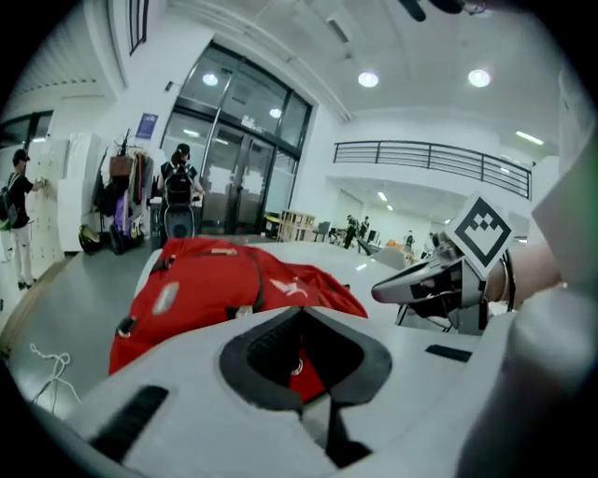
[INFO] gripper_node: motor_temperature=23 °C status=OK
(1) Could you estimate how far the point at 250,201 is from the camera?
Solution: 345 cm
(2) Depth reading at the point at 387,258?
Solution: 138 cm
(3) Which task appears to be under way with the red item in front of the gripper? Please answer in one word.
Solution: Manipulation
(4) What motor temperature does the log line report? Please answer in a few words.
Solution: 23 °C
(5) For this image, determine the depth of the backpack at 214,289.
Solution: 13 cm
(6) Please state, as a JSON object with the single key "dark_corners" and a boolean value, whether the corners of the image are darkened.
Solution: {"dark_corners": true}
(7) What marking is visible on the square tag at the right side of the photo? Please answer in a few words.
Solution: A black-and-white pixelated diamond pattern
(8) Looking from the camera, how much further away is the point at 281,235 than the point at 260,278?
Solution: 296 cm
